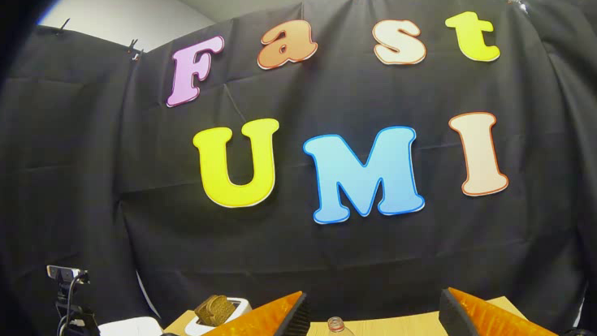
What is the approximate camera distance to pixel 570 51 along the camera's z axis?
1.573 ft

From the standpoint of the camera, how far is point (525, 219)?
60.1 centimetres

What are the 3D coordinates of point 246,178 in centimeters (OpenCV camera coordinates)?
(-18.6, 3.8, 92.2)

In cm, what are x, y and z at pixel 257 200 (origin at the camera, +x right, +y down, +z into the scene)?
(-14.6, 12.1, 89.6)

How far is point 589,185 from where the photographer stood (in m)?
0.441

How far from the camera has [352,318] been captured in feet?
2.514

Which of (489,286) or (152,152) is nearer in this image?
(489,286)

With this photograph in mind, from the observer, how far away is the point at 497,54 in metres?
0.702

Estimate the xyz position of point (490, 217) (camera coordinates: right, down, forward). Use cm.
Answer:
(59.4, 17.4, 65.2)

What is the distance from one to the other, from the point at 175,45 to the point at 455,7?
49.83 inches

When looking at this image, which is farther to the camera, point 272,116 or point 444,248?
point 272,116

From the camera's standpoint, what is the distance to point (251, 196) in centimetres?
90.2

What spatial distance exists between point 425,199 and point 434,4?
3.079 feet

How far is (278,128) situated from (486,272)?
2.960ft

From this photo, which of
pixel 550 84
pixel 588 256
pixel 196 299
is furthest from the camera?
pixel 196 299

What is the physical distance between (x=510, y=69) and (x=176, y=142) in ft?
4.393

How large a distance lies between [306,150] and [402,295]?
63.3cm

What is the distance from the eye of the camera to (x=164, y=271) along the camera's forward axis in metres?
0.971

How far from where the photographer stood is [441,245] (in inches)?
27.47

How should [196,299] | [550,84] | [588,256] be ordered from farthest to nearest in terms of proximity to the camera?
[196,299]
[550,84]
[588,256]

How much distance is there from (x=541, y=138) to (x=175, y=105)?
1.416m

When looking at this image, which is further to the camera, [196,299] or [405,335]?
[196,299]

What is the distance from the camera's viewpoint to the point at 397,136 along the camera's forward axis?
786 millimetres
